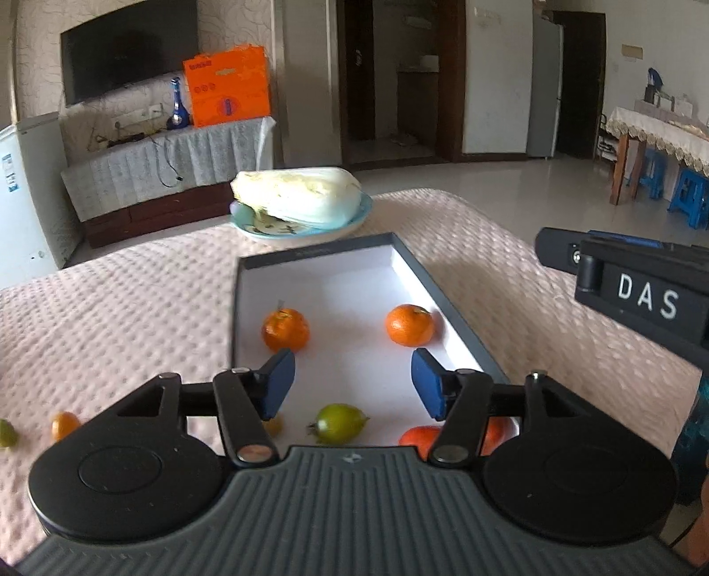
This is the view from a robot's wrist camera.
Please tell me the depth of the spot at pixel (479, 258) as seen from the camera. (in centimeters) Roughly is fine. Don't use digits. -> Forty centimetres
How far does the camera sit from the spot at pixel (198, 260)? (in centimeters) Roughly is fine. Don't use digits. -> Forty-two centimetres
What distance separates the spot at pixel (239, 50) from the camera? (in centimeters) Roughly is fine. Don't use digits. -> One hundred twenty-four centimetres
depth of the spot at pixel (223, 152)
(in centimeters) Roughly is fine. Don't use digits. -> One hundred fifty-three centimetres
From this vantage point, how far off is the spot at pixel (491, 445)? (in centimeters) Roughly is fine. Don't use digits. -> Seventeen centimetres
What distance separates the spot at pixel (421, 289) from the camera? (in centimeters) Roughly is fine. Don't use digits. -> Thirty-one centimetres
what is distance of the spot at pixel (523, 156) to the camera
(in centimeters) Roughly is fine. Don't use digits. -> Two hundred seventy-six centimetres
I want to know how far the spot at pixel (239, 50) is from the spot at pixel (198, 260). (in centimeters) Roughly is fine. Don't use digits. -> One hundred thirty-eight centimetres
